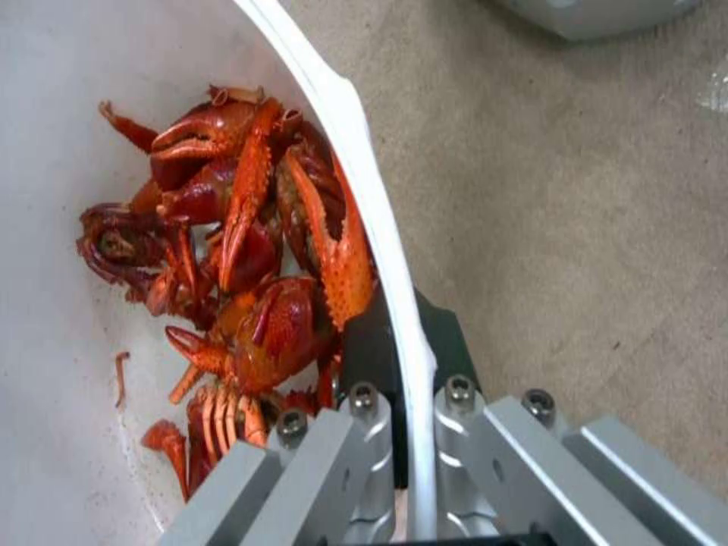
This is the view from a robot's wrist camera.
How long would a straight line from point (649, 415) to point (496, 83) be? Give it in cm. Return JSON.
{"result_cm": 49.7}
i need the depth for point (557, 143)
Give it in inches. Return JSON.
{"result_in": 25.1}
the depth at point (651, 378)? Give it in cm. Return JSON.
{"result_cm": 60.3}
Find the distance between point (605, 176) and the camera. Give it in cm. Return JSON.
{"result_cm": 61.0}
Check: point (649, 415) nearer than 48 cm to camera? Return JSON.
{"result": false}
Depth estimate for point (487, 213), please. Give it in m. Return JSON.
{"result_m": 0.685}
